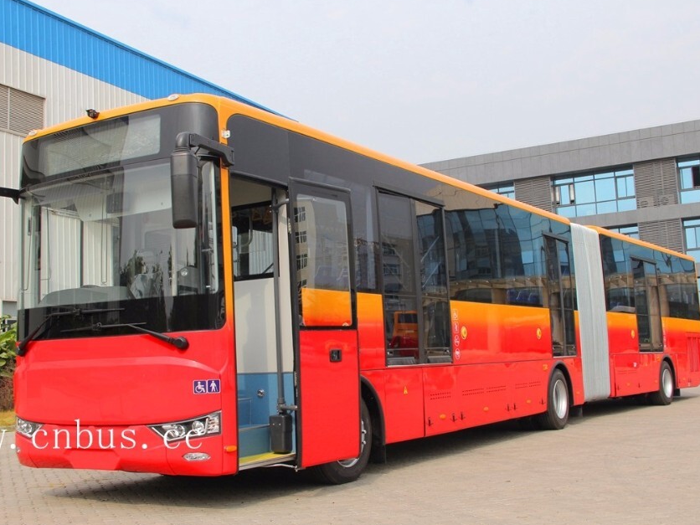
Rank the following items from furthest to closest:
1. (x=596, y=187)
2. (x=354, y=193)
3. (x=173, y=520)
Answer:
(x=596, y=187), (x=354, y=193), (x=173, y=520)

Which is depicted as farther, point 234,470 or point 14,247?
point 14,247

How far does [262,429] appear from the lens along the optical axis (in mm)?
7624

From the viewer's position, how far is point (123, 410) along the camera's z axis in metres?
7.11

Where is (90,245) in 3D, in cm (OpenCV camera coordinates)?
(-235, -15, 740)

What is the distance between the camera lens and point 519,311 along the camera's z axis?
12856 millimetres

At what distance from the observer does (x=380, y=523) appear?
6.67m

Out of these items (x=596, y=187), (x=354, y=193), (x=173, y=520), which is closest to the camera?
(x=173, y=520)

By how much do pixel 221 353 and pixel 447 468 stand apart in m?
4.09

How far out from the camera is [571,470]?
9.44 m

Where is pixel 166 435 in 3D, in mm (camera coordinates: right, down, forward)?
(-1558, 1469, 6936)

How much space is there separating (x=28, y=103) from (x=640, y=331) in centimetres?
1605

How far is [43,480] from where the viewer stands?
372 inches

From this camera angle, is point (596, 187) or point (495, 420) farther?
point (596, 187)

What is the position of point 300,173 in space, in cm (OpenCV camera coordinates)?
(-50, -89, 828)

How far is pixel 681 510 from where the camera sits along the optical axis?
7180mm

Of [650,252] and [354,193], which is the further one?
[650,252]

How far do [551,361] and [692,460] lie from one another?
12.6 ft

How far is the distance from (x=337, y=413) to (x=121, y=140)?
3332 mm

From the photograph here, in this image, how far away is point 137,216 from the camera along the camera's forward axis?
23.7 ft

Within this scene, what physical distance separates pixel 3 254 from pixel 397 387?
14187 mm

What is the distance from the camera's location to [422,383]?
9921 millimetres

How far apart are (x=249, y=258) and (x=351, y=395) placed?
1.74m
